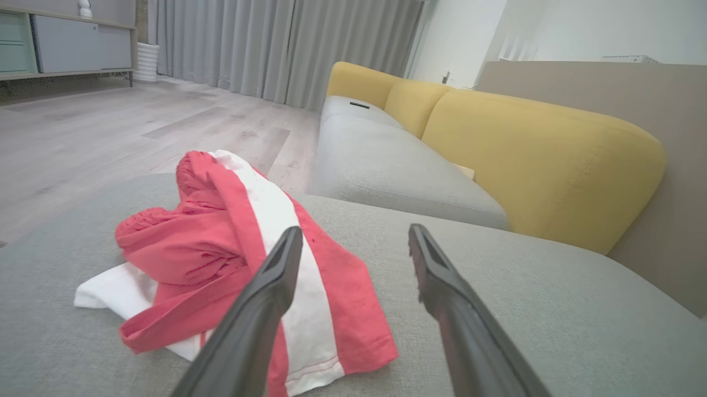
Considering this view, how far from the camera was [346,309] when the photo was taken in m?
0.213

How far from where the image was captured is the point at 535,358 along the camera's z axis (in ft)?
0.875

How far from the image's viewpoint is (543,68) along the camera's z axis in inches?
49.87

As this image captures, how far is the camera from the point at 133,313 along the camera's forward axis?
0.197m

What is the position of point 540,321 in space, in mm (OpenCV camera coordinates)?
(224, 133, 315)

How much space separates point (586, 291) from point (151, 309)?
0.555 metres

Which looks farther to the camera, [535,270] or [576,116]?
[576,116]

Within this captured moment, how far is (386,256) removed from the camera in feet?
1.156

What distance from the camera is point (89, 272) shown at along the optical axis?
23.5cm

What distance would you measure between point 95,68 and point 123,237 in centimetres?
262.5

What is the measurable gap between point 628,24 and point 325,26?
3.018 meters

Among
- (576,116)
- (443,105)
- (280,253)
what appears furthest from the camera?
(443,105)

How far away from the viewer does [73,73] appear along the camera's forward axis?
1711 millimetres

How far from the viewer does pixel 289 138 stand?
217.3cm

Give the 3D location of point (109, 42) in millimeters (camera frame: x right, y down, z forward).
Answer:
(-1888, -1309, 1967)

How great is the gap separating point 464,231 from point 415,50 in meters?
3.451

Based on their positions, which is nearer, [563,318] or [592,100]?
[563,318]

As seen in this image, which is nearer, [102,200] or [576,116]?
[102,200]

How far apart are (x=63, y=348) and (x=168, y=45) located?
13.796 feet

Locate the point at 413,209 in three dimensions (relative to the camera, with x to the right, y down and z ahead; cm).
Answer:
(16.3, -0.4, 73.2)

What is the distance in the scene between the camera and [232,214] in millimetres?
204

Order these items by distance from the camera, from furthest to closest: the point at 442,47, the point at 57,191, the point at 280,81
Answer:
the point at 280,81
the point at 442,47
the point at 57,191

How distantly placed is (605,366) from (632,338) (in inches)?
4.15
